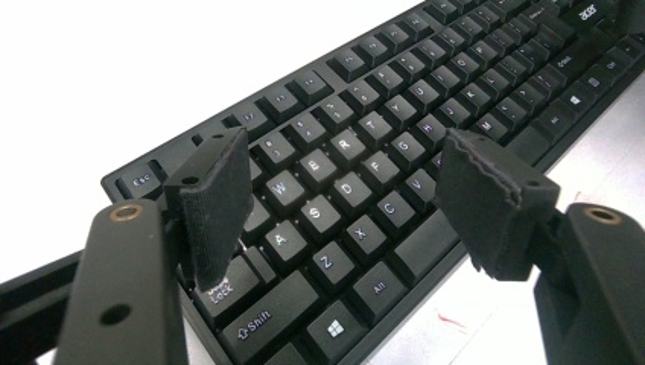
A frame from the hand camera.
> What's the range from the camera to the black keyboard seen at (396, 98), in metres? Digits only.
0.175
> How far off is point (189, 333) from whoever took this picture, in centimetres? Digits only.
13.5
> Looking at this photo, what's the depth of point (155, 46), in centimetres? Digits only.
20.3
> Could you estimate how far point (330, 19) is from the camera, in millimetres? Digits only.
233
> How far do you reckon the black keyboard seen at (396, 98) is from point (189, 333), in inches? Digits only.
5.8
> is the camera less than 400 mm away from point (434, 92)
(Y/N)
Y
